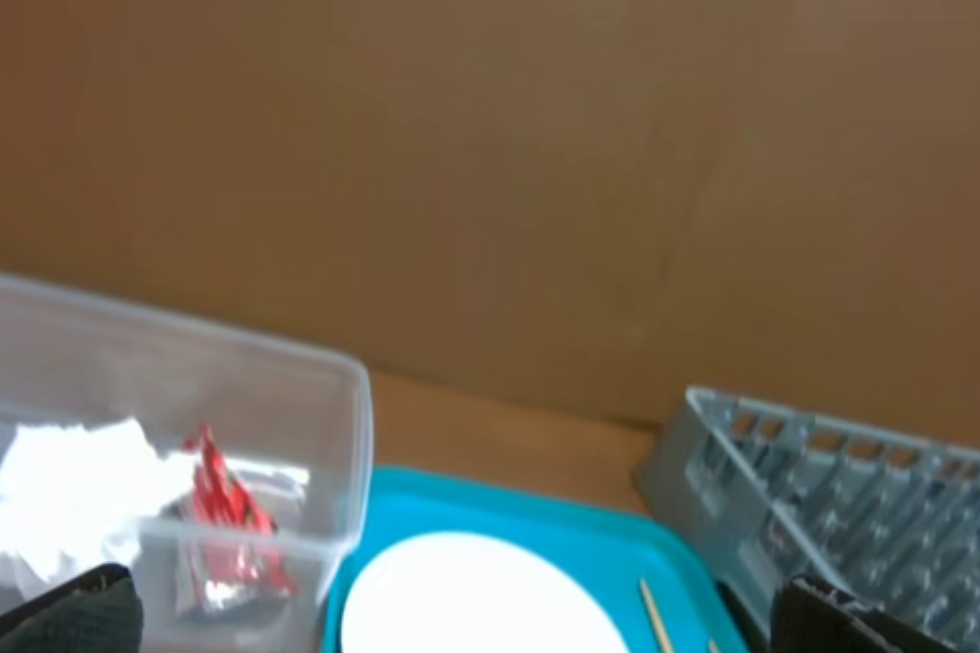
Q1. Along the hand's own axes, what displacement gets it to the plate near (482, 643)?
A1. right by 1.4 cm, down by 26.8 cm, forward by 22.7 cm

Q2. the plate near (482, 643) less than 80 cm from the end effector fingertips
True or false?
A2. true

